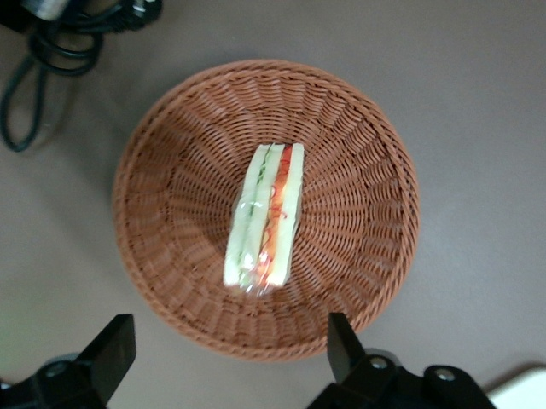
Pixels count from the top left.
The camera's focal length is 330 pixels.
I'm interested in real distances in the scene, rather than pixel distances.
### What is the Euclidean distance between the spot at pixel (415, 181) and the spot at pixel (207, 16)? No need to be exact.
27 cm

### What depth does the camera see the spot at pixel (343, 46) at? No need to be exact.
34 cm

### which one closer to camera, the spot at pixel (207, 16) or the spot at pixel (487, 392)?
the spot at pixel (207, 16)

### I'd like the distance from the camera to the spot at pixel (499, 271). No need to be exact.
37 cm

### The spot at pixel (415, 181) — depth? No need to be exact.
30 cm

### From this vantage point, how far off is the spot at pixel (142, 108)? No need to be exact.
36 cm

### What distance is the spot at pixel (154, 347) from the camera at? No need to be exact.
40 cm

